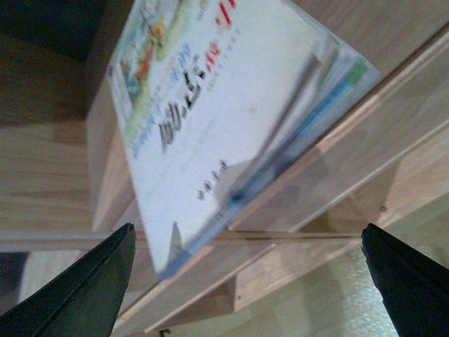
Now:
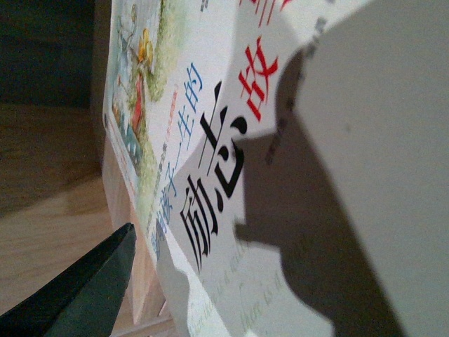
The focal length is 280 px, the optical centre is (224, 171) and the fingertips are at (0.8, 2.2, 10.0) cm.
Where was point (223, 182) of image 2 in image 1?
[188, 102]
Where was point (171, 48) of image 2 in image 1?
[177, 33]
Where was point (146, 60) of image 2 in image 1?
[158, 35]
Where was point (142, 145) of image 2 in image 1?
[142, 87]
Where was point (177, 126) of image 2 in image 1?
[170, 75]
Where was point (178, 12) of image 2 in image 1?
[185, 16]
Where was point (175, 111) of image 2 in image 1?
[171, 67]
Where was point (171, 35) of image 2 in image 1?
[179, 26]
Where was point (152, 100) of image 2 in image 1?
[157, 59]
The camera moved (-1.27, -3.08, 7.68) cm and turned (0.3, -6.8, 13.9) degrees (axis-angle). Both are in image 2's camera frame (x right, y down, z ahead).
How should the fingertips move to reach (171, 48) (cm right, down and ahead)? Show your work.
In image 1: (177, 33)
Lens distortion: small
Corrected for the turn = (177, 33) rotated by (-0.3, 6.8, -13.9) degrees = (180, 48)
Shift in x = 180 - 171 = 9 px, too small to triangulate
Depth by eye: about 10.2 cm
Right of the camera = (x - centre x) * depth / focal length = (171 - 224) * 10.2 / 280 = -1.9 cm
Down from the camera = (y - centre y) * depth / focal length = (48 - 171) * 10.2 / 280 = -4.5 cm
From the fingertips = (right, down, depth) - fingertips = (-1.9, -4.5, 10.2) - (0.8, 2.2, 10.0) = (-2.7, -6.7, 0.2) cm
If I closed now, would that point be between the fingertips? no
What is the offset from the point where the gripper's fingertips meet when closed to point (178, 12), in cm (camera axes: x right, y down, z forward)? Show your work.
In image 1: (185, 16)
Lens distortion: small, but the point shifts too little to triangulate reliably
Depth by eye: about 9.6 cm
Right of the camera = (x - centre x) * depth / focal length = (178 - 224) * 9.6 / 280 = -1.6 cm
Down from the camera = (y - centre y) * depth / focal length = (12 - 171) * 9.6 / 280 = -5.5 cm
From the fingertips = (right, down, depth) - fingertips = (-1.6, -5.5, 9.6) - (0.8, 2.2, 10.0) = (-2.4, -7.7, -0.4) cm
If I closed now, would that point be between the fingertips? no
